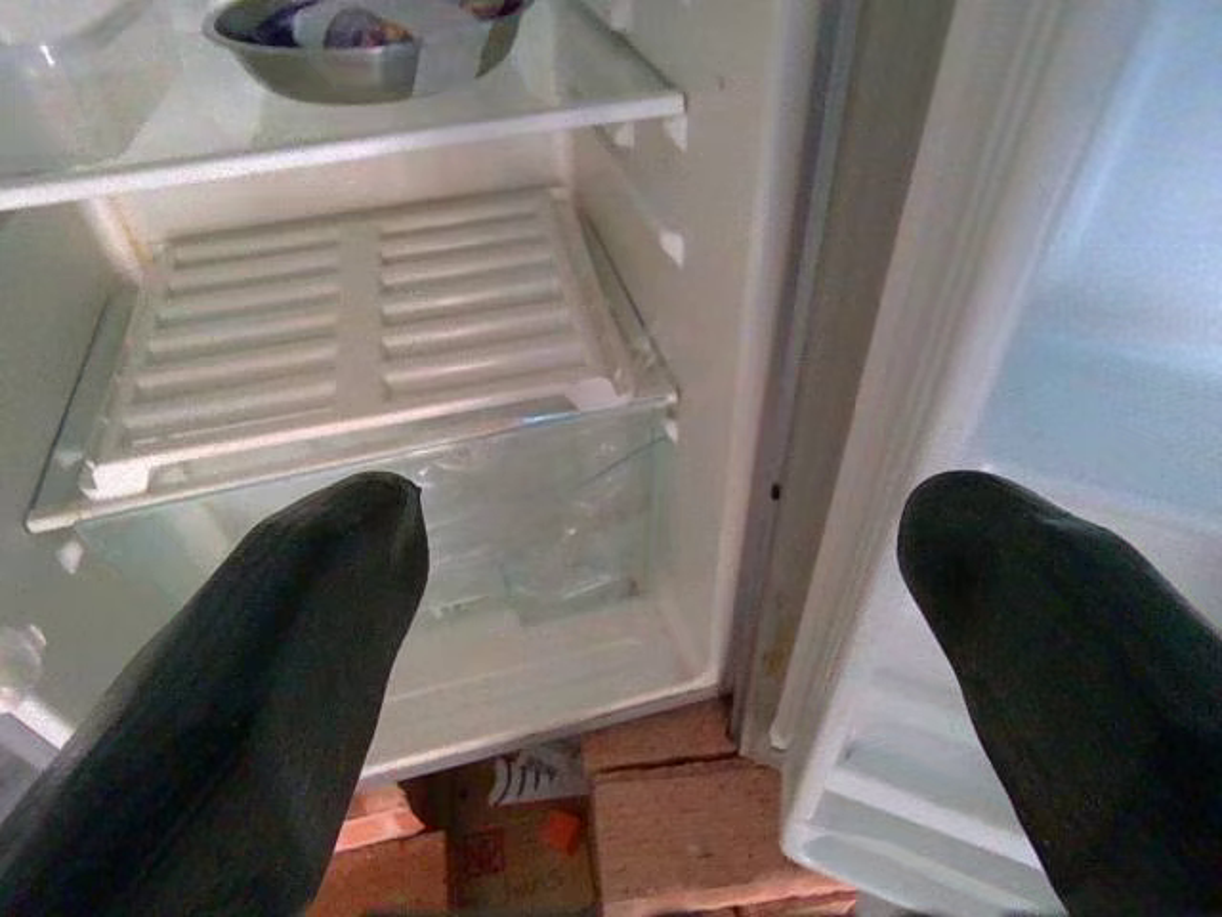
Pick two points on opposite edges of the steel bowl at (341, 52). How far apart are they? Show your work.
Real size ≈ 12.2 cm
Edges: (231, 52), (508, 52)
Size in the image = 508 - 231 = 277 px
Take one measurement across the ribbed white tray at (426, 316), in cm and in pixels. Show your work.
Real size ≈ 29.3 cm
Edges: (114, 375), (599, 284)
Size in the image = sqrt((599 - 114)^2 + (375 - 284)^2) = 493 px
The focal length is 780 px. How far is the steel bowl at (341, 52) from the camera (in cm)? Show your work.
Distance from the camera = focal length * real size / size in the image = 780 * 12.2 / 277 = 34.4 cm
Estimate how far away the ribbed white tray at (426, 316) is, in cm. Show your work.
Distance from the camera = focal length * real size / size in the image = 780 * 29.3 / 493 = 46.4 cm
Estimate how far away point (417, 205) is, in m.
0.572
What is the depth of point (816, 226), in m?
0.299
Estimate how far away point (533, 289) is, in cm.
49.3
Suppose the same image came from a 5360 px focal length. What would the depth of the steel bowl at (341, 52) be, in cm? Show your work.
Distance from the camera = focal length * real size / size in the image = 5360 * 12.2 / 277 = 236.1 cm
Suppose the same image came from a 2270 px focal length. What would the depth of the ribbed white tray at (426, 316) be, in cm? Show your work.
Distance from the camera = focal length * real size / size in the image = 2270 * 29.3 / 493 = 134.9 cm
